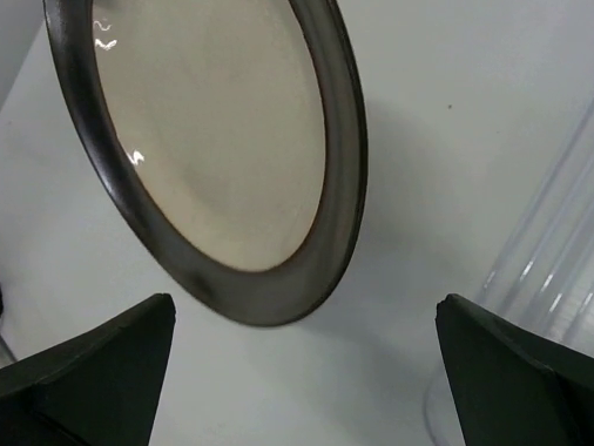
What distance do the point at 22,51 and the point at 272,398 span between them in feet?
2.345

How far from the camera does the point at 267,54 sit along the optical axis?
0.165 meters

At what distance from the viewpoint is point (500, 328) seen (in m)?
0.107

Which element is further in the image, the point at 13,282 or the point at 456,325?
the point at 13,282

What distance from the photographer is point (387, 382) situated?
295 millimetres

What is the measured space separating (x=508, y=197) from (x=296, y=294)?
159 mm

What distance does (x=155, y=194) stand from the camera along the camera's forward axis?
0.930 ft

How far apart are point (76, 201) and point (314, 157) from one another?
44.7 centimetres

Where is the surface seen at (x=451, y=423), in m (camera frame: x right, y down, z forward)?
(0.093, 0.120, 0.269)

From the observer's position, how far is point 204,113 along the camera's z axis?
21.2 cm

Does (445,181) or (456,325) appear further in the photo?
(445,181)

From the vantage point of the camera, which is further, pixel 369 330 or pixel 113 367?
pixel 369 330

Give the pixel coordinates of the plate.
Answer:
(210,115)

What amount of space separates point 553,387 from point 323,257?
0.115 metres

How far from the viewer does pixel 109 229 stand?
486 millimetres

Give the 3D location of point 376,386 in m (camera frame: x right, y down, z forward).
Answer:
(0.052, 0.108, 0.299)

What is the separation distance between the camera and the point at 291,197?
0.183m

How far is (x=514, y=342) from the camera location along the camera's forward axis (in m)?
0.097
